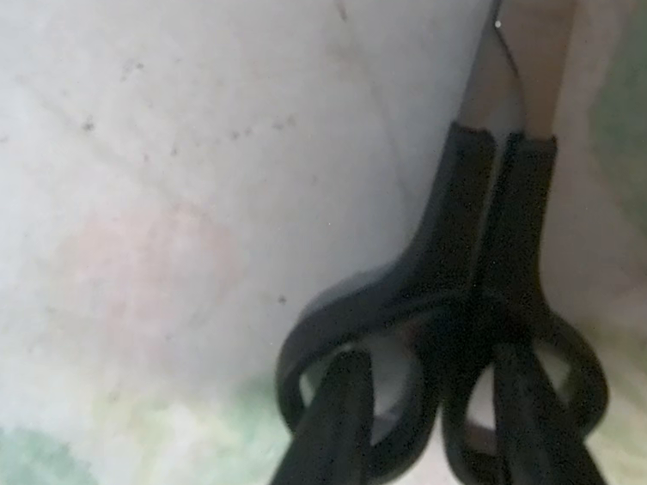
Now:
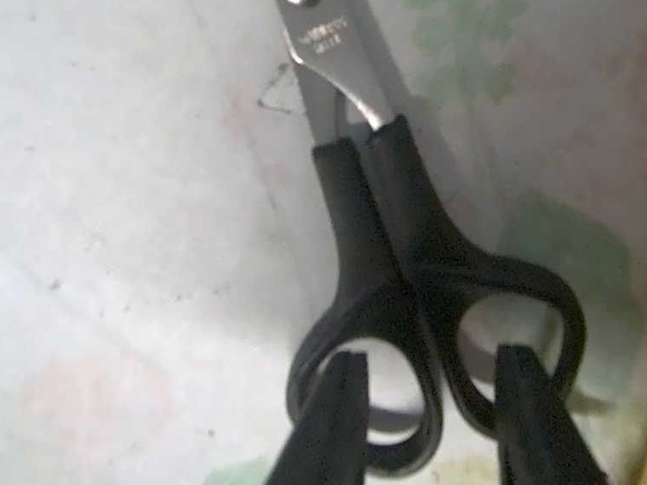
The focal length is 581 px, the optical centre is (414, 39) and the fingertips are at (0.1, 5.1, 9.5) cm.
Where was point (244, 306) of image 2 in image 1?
[313, 144]
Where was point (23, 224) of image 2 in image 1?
[45, 49]
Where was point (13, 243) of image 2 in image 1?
[35, 74]
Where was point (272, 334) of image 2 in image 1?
[348, 176]
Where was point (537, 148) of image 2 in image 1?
out of view
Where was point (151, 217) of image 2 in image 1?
[197, 36]
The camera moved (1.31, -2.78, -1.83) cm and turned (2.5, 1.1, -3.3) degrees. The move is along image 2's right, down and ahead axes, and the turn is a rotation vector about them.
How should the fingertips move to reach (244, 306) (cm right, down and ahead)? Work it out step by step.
Same point in image 1: (313, 144)
Lens distortion: small, but non-square pixels can throw off triangulation
Depth by eye: about 10.6 cm
Right of the camera: about -3.1 cm
Down from the camera: about 4.6 cm
From the fingertips = (right, down, depth) - fingertips = (-3.1, 4.6, 10.6) - (0.1, 5.1, 9.5) = (-3.2, -0.5, 1.1) cm
Is that point where the fingertips would close? maybe
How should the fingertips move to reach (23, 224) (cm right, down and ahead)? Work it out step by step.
Same point in image 1: (45, 49)
Lens distortion: small
Without the rotation = (45, 49) rotated by (-2.5, -1.1, 3.3) degrees = (28, 53)
Shift in y = 53 - 224 = -171 px
Pixels from centre = 53 - 39 = 14 px
Depth = (focal length * move down - pixels from centre * move ahead) / shift = (581 * (-2.78) - 14 * (-1.83)) / (-171) = (-1615.18 - (-25.62)) / (-171) = -1589.56 / (-171) = 9.3 cm
Right of the camera: about -6.3 cm
Down from the camera: about 2.8 cm
From the fingertips = (right, down, depth) - fingertips = (-6.3, 2.8, 9.3) - (0.1, 5.1, 9.5) = (-6.4, -2.3, -0.2) cm
Is that point where the fingertips would close? no
